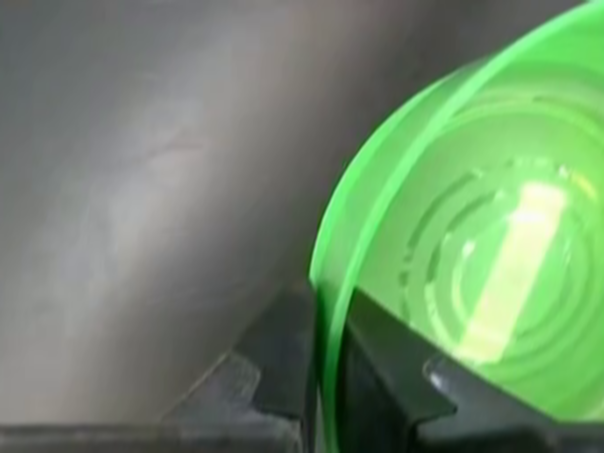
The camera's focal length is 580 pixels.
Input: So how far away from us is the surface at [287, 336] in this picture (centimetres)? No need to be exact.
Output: The range from the camera to the surface at [287, 336] is 8 cm.
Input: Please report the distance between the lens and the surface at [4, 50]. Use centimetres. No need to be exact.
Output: The image puts the surface at [4, 50] at a depth of 23 cm.
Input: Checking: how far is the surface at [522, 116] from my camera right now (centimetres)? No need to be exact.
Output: Looking through the camera, the surface at [522, 116] is about 14 cm away.
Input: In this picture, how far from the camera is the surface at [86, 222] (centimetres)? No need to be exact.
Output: The estimated depth of the surface at [86, 222] from the camera is 23 cm.
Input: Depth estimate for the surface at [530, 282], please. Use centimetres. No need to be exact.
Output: The distance between the lens and the surface at [530, 282] is 15 cm.
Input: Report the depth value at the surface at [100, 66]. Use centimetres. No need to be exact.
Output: The depth at the surface at [100, 66] is 24 cm.
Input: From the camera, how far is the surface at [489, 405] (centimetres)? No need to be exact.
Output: From the lens, the surface at [489, 405] is about 6 cm away.
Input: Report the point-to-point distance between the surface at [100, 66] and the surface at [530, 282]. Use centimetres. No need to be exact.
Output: Going straight from the surface at [100, 66] to the surface at [530, 282] covers 19 cm.
